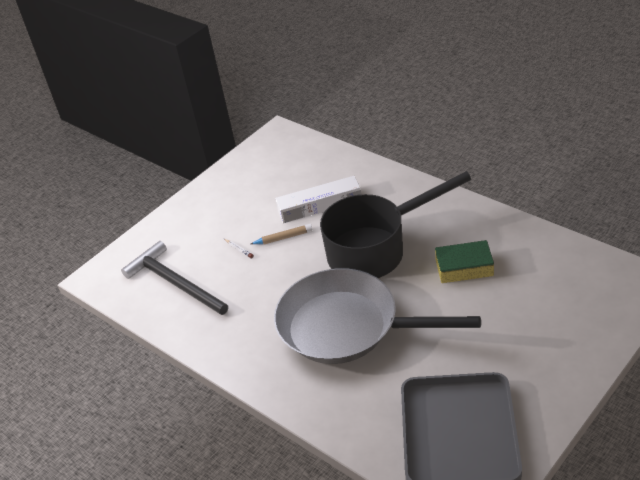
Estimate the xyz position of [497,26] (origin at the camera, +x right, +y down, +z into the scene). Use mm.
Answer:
(733, -882, 3878)

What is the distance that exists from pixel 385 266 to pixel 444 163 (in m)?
1.388

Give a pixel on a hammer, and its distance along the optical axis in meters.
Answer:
(172, 277), 2.001 meters

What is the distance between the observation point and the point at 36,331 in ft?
9.535

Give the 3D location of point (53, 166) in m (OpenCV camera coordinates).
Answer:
(-1.007, -0.278, 3.547)

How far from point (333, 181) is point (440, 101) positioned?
150.4 cm

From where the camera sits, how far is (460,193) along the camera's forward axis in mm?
2119

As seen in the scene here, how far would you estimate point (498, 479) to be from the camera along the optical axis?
1.543 m

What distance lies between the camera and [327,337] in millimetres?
1845

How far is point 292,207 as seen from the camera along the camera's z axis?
82.63 inches

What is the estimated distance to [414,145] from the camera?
3356mm

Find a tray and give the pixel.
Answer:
(459, 428)

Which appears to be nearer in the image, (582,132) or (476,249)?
(476,249)

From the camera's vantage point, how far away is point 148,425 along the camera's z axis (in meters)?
2.580

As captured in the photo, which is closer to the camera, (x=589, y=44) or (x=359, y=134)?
(x=359, y=134)

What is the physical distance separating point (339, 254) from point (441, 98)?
5.817 feet

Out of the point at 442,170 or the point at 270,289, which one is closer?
the point at 270,289

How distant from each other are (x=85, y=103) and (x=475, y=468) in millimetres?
2445

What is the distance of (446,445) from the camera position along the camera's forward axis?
1627 mm
